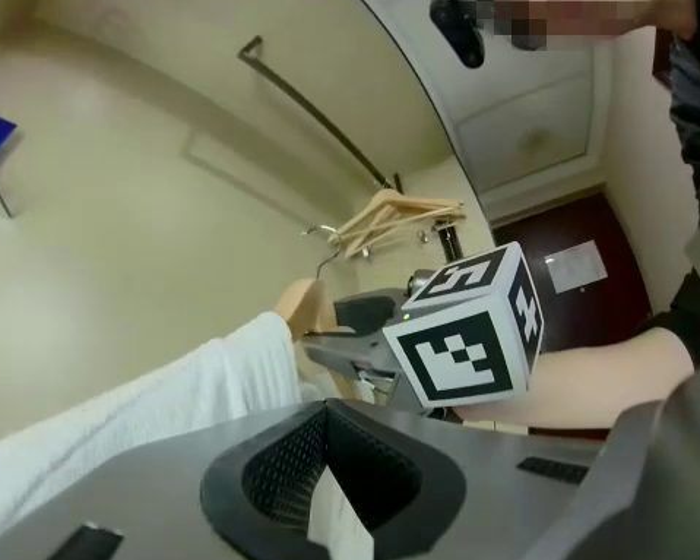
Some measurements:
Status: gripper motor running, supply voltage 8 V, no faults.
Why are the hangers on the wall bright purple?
They aren't purple; they are a light wood colour.
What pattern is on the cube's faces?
Black and white square marker patterns
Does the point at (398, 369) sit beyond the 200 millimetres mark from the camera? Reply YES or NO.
NO.
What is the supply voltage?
8 V
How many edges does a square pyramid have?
A square pyramid has eight edges.
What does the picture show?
A gripper device with a marker cube is held near a white cloth on a wooden hanger, with more hangers and a dark rail on a beige wall and a dark door behind.
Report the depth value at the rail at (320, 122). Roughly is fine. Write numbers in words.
Five hundred fifty-nine millimetres.
